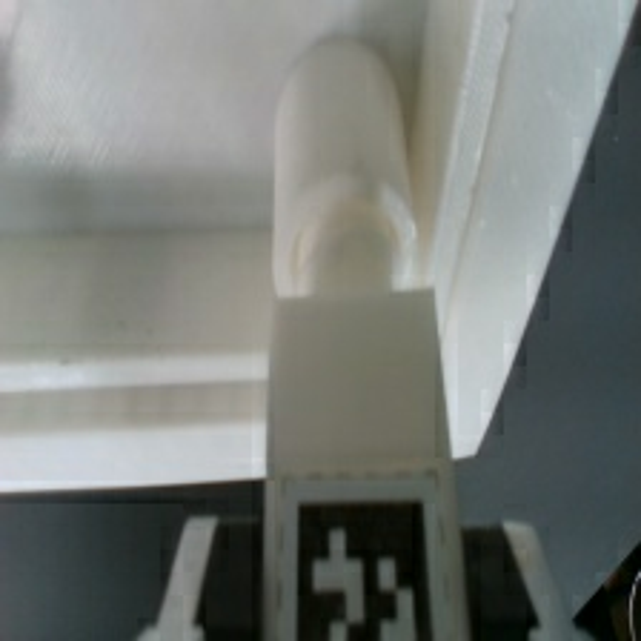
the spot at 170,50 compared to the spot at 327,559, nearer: the spot at 327,559
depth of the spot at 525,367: 17.8 cm
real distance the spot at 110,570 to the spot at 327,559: 22.6 cm
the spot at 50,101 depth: 11.1 cm
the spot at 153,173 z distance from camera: 12.2 cm
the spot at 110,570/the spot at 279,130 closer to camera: the spot at 279,130
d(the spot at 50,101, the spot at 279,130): 5.6 cm
